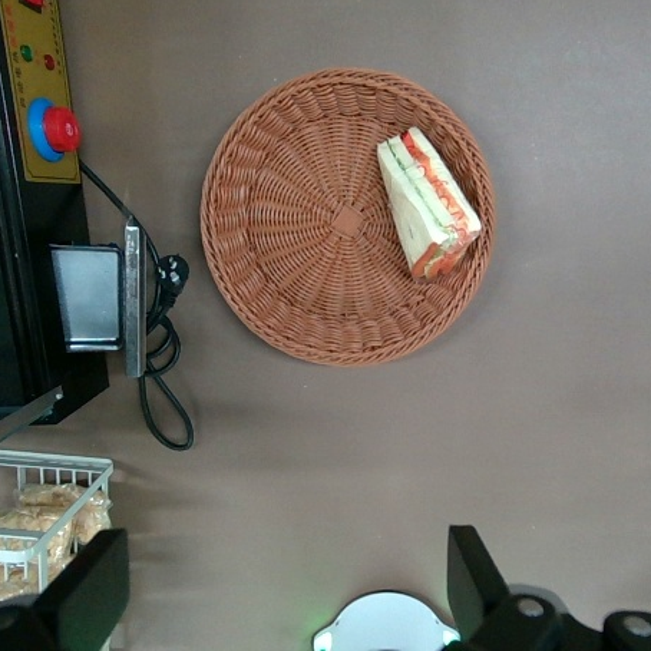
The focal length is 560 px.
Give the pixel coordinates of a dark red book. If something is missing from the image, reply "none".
none
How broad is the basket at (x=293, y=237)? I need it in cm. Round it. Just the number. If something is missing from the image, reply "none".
29
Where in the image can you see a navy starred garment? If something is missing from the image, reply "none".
none
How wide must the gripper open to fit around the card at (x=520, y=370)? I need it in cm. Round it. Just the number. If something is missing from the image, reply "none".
none
